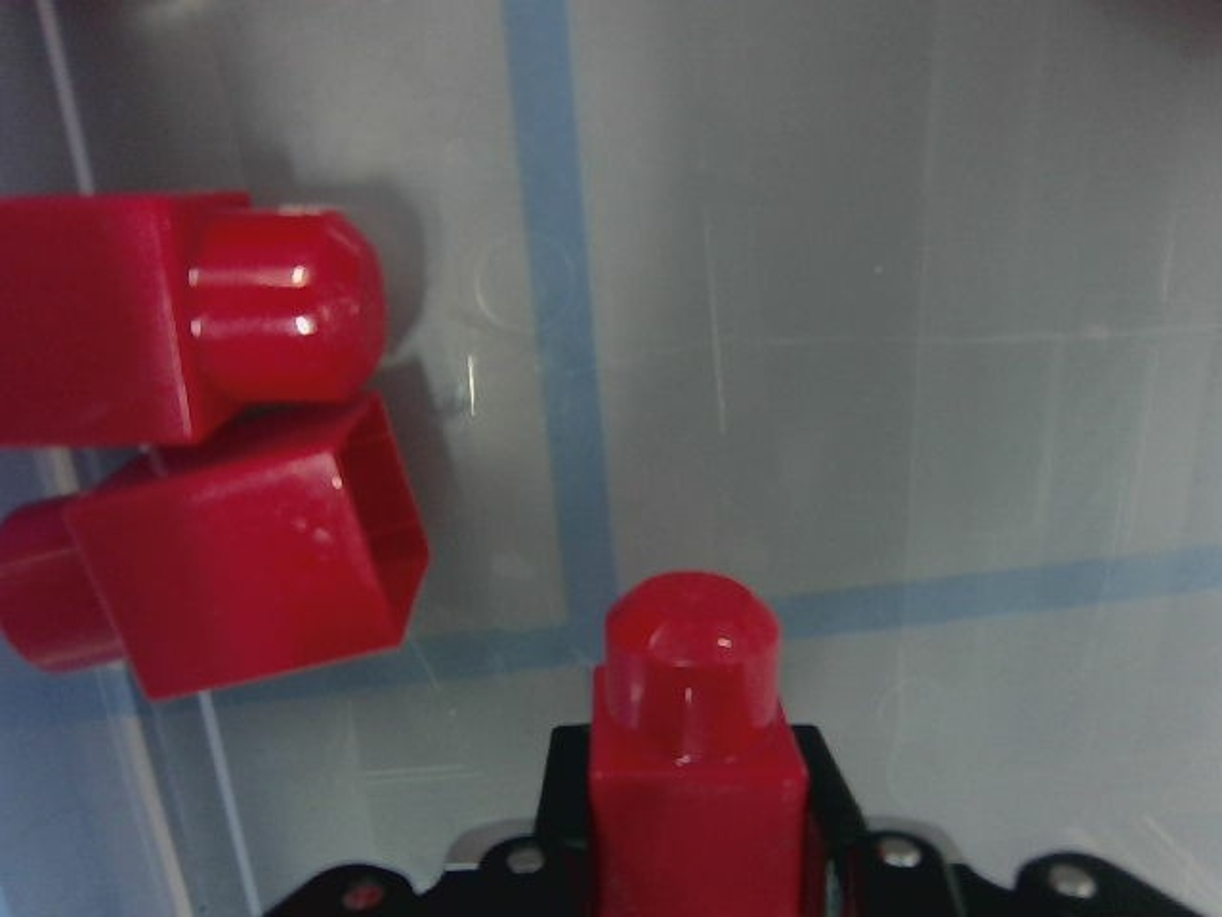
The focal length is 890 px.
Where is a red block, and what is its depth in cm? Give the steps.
Pixel: (159, 314)
Endpoints: (192, 195), (192, 442)
Size in pixels = 442 - 195 = 247 px
Real size ≈ 3.2 cm
Distance = focal length × real size / size in pixels = 890 × 3.2 / 247 = 11.5 cm
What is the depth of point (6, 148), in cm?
13.5
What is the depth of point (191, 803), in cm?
17.3
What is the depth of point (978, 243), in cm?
15.6
